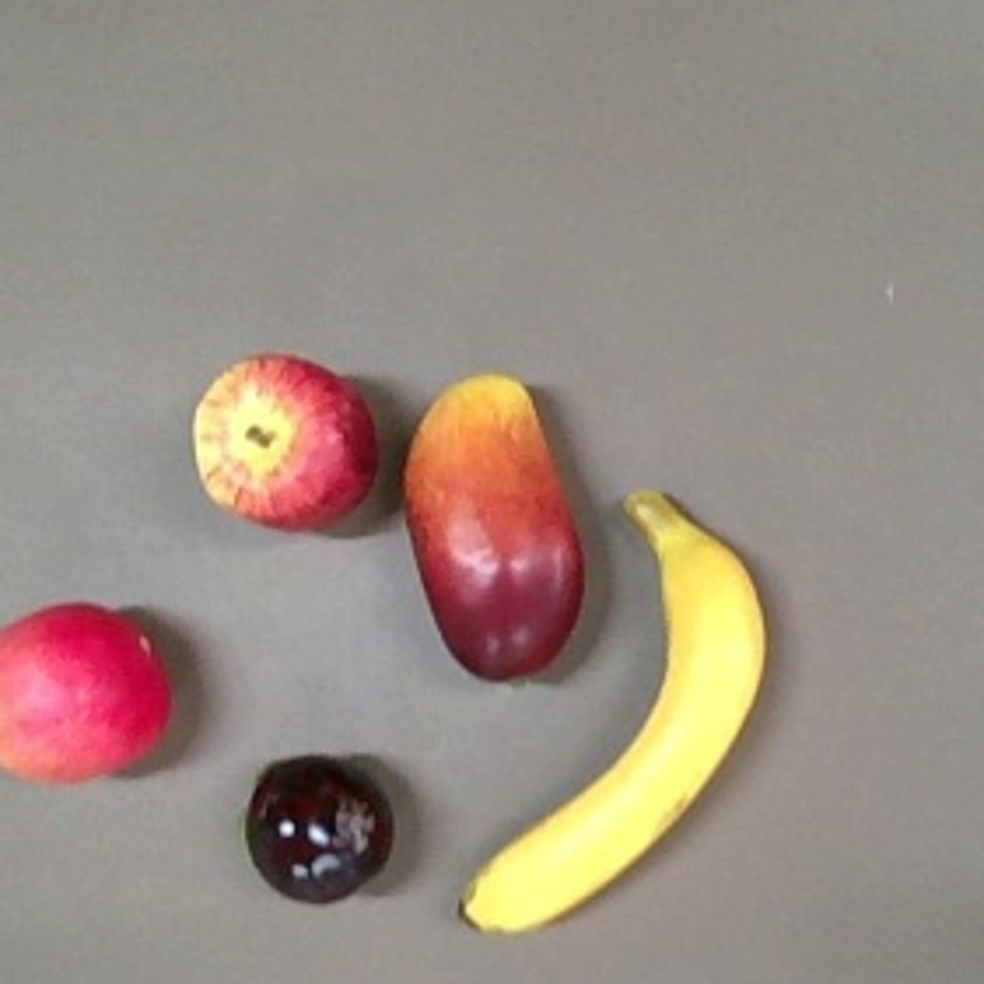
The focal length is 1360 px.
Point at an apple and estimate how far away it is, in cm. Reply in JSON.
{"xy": [285, 428], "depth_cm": 52.4}
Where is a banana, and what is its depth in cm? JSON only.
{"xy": [611, 824], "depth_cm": 53.0}
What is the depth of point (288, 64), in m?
0.584
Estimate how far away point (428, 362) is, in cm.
57.7
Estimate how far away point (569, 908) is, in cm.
54.8
